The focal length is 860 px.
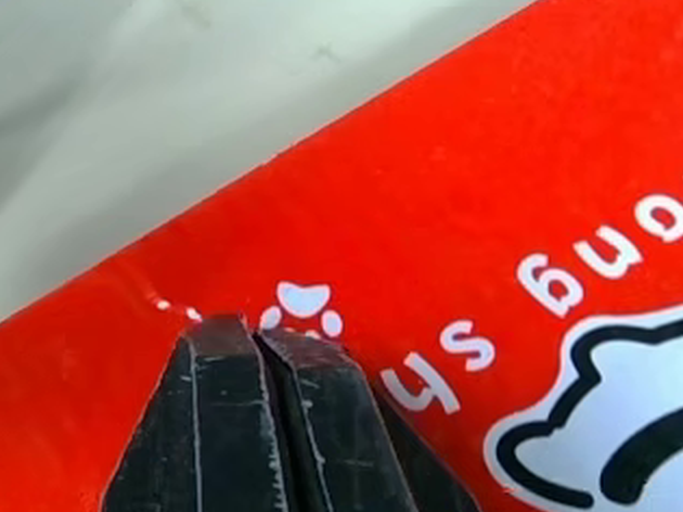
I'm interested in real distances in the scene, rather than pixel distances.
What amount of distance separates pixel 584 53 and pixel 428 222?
0.115 ft

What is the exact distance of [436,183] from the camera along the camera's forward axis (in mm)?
124

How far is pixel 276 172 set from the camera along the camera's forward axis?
12.7cm

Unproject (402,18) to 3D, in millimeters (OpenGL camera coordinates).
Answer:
(14, 59, -226)

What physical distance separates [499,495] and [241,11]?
0.170 meters

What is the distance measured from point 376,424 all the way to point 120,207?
0.140 metres

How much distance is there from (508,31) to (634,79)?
0.019 m

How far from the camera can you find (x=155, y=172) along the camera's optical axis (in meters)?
0.205

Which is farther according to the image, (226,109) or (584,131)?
(226,109)

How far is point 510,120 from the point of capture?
0.128 metres

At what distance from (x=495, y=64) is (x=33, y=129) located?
5.25 inches

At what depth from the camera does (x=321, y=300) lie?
11.5 cm

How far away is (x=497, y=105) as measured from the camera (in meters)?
0.130

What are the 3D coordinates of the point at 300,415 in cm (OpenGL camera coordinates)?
(-0.4, -1.4, -7.4)

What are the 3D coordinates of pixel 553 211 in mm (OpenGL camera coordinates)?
(28, 6, -121)

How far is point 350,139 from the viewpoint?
12.9 cm

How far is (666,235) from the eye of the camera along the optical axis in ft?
0.389

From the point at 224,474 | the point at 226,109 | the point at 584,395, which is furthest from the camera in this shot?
the point at 226,109

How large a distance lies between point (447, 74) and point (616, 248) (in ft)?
0.117

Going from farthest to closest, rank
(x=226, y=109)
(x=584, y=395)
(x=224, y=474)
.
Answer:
(x=226, y=109)
(x=584, y=395)
(x=224, y=474)

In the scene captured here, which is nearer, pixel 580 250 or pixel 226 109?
pixel 580 250

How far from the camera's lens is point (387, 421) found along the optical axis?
77mm

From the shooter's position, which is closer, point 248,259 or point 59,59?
point 248,259
